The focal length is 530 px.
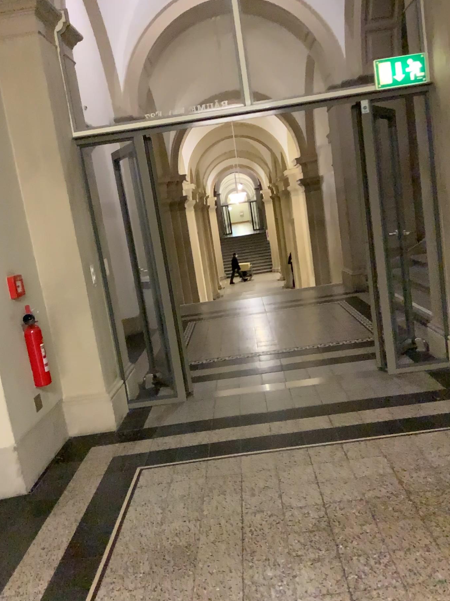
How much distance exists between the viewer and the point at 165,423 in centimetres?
387

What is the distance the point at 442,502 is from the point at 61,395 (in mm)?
2598

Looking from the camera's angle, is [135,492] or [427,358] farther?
[427,358]

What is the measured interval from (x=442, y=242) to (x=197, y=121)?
81.8 inches

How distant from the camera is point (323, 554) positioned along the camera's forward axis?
218 centimetres

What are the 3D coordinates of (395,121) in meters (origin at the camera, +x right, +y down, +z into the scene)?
(1.45, -1.52, 4.43)

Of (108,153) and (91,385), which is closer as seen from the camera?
(91,385)

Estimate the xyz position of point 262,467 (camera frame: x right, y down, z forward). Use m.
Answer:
(0.21, 0.95, 2.99)

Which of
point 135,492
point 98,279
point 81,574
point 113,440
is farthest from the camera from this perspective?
point 98,279

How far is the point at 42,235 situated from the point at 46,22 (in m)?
1.42

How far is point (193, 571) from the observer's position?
7.18 feet

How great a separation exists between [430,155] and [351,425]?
2173 millimetres

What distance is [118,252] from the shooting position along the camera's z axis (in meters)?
4.76

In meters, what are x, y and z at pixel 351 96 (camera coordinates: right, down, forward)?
(0.93, -1.50, 3.85)

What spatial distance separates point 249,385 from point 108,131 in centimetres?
231

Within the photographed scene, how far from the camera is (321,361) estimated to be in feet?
15.7

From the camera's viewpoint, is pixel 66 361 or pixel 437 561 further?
pixel 66 361

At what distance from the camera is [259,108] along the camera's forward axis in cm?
389

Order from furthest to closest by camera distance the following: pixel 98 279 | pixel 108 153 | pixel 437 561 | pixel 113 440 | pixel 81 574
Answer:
1. pixel 108 153
2. pixel 98 279
3. pixel 113 440
4. pixel 81 574
5. pixel 437 561

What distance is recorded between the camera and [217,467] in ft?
10.1

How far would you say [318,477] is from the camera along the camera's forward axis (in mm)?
2786

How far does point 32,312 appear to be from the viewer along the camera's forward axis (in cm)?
349

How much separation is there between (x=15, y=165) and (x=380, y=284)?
2.78 metres
